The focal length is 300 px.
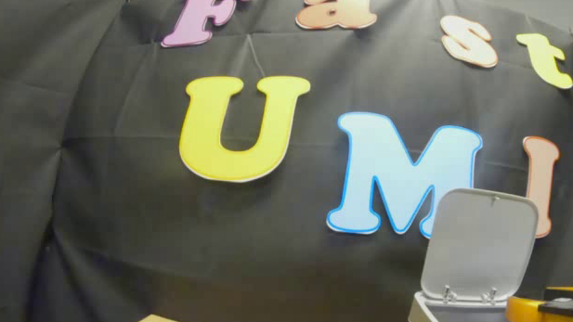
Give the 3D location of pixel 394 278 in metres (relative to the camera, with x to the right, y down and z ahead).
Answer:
(0.249, 0.304, 0.600)

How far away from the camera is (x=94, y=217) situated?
0.735 meters

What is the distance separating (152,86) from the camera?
2.615 ft

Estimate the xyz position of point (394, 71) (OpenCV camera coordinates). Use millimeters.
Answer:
(272, -278, 717)

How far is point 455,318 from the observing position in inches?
14.50

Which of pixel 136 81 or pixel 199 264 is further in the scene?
pixel 136 81

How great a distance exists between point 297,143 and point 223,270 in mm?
388

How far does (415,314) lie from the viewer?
347 mm

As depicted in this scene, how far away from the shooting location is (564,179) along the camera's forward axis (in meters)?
0.581

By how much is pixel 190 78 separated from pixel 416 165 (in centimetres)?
64.8

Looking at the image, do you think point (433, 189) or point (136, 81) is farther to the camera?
point (136, 81)

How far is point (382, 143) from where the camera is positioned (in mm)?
671

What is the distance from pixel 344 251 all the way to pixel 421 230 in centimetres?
18.9

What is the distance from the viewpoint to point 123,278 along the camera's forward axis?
686 millimetres

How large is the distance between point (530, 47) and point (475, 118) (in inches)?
18.43

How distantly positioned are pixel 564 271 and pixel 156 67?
141.0 centimetres

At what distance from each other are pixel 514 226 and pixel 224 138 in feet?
2.179

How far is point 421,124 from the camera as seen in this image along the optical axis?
67.6 cm

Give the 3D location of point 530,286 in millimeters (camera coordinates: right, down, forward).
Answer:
(667, 352, 533)

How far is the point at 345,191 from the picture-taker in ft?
2.151
